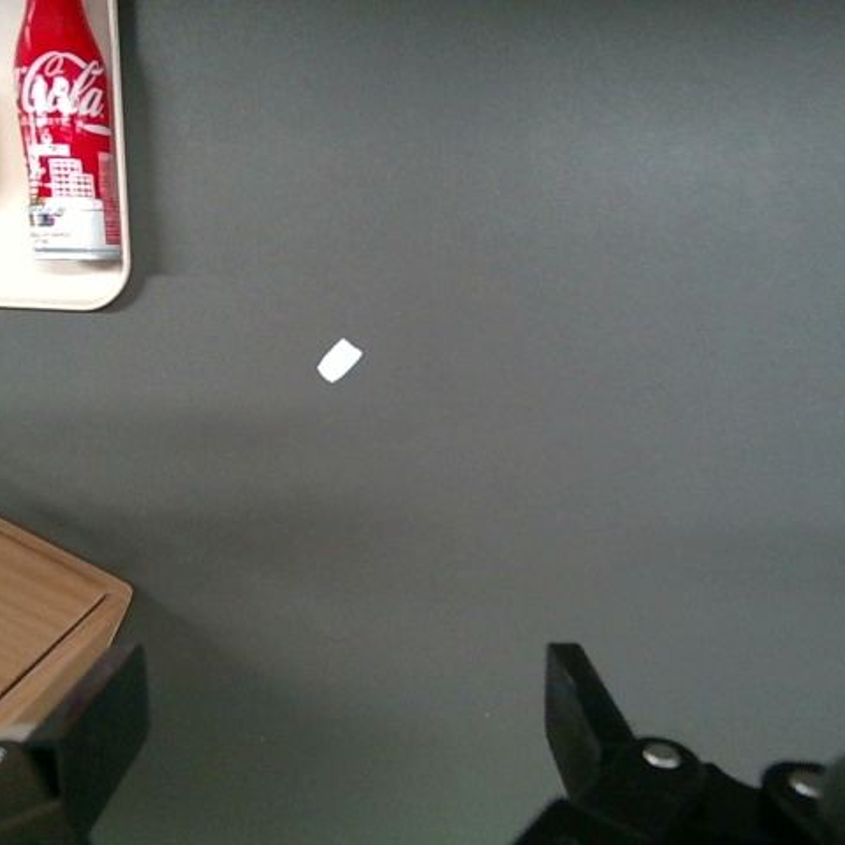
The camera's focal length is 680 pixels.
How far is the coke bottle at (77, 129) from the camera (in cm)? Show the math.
True span ≈ 5.0 cm
Edge pixels: (22, 134), (112, 126)
Span in pixels = √((112 - 22)² + (134 - 126)²) = 90 px
Depth = focal length · true span / span in pixels = 680 · 5.0 / 90 = 37.8 cm
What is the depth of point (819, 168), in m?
0.407
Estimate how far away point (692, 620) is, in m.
0.481
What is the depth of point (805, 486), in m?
0.452
